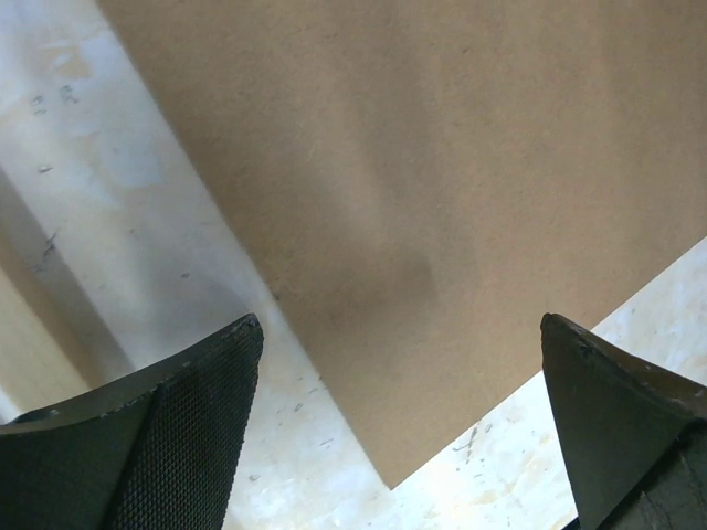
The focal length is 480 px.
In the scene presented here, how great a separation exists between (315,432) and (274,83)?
0.388 ft

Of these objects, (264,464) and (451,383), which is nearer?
(264,464)

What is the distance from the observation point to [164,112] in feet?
0.43

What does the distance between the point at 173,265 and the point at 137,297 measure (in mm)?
13

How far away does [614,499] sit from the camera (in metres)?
0.09

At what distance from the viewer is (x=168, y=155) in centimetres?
13.6

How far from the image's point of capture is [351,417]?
179mm

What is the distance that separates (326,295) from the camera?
0.16 m

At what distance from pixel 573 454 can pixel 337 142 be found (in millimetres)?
112

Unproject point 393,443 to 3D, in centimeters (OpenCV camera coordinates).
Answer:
(1.6, 7.1, 18.9)

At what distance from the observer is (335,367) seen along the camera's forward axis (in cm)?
17.1

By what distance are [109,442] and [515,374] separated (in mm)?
173

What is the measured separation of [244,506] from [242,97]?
0.446ft

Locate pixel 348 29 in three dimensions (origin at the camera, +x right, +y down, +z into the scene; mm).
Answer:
(-1, -72, 145)

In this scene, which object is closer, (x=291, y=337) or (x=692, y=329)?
(x=291, y=337)

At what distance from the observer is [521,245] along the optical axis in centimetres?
19.1

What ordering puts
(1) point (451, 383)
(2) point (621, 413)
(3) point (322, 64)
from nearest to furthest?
(2) point (621, 413) < (3) point (322, 64) < (1) point (451, 383)

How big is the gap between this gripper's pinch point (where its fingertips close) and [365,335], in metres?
0.03

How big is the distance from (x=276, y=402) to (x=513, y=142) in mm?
128

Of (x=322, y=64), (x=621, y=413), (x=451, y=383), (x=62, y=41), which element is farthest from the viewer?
(x=451, y=383)

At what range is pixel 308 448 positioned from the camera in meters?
0.17

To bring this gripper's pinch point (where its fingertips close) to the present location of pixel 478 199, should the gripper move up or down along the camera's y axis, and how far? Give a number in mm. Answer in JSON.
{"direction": "up", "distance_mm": 44}

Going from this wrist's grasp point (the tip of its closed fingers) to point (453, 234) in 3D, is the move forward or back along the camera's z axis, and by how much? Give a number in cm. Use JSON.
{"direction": "forward", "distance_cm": 2.8}

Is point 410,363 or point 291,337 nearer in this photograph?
point 291,337

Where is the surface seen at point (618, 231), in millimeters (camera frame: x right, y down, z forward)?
(124, -16, 212)

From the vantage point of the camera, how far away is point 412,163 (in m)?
0.16

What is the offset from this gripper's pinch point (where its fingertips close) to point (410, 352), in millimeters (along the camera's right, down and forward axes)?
(7, 14, 33)
